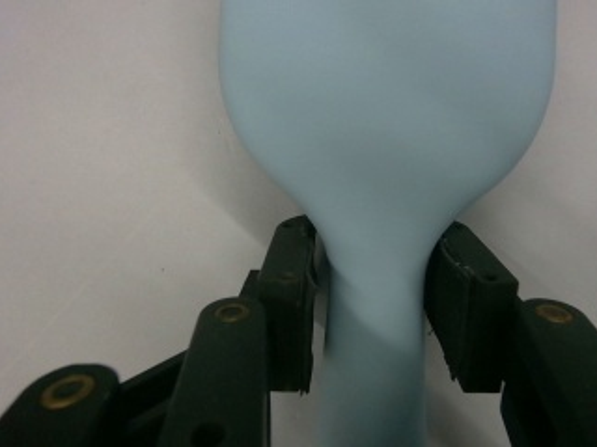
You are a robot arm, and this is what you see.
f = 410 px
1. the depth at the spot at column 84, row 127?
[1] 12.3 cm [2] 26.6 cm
[1] 12.3 cm
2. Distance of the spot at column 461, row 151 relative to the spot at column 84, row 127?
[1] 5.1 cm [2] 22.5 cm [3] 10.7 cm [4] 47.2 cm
[3] 10.7 cm
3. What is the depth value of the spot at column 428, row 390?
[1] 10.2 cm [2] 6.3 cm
[1] 10.2 cm
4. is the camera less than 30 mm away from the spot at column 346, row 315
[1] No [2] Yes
[1] No
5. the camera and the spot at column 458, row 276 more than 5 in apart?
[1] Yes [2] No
[2] No
